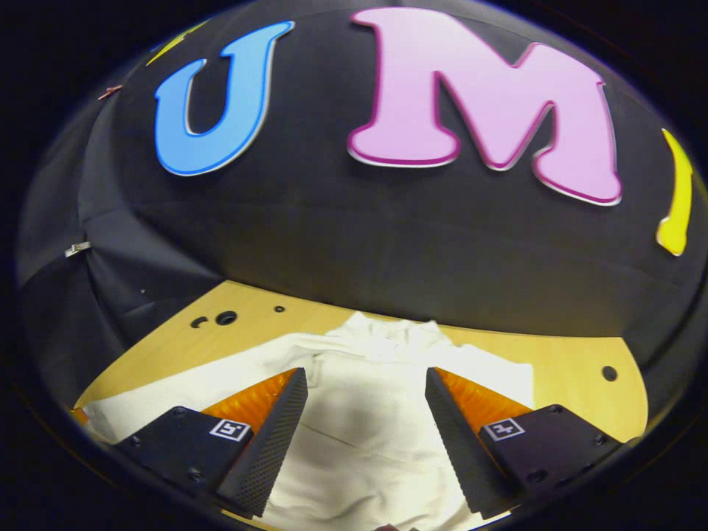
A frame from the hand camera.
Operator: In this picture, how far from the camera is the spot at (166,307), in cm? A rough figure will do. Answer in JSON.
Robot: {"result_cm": 54}
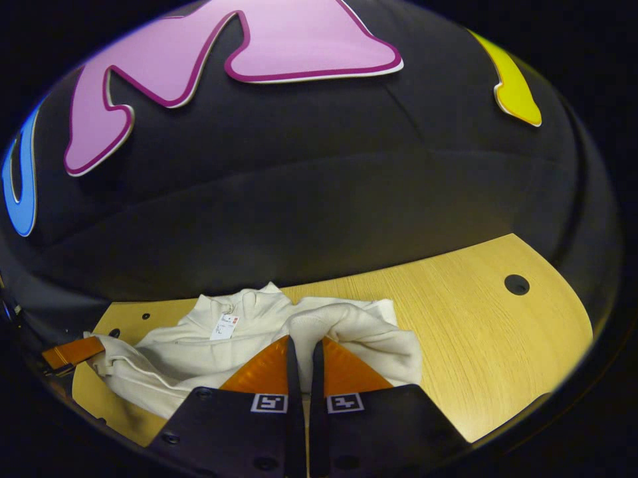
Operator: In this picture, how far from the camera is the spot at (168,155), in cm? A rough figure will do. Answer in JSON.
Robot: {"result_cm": 17}
